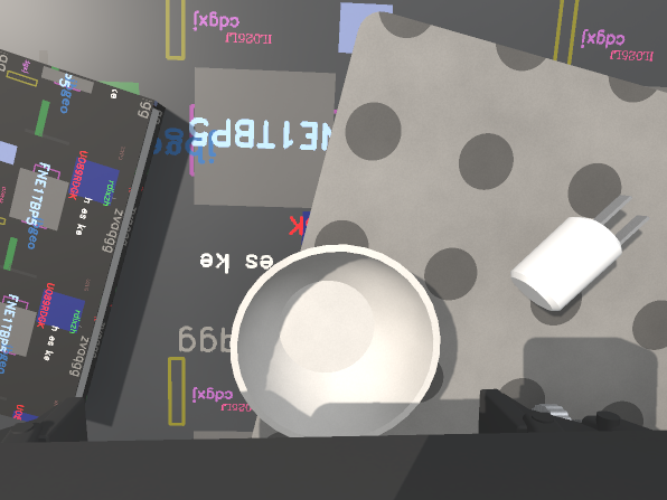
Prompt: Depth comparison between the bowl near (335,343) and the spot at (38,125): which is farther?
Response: The bowl near (335,343).

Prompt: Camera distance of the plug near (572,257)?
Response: About 0.219 m.

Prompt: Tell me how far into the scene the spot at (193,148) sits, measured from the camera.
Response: It's about 0.212 m away.

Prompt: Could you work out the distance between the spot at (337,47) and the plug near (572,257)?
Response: Somewhere around 0.138 m.

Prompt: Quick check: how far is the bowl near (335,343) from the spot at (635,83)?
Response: Around 0.185 m.

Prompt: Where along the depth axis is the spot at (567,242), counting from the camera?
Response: The spot at (567,242) sits about 0.223 m away.

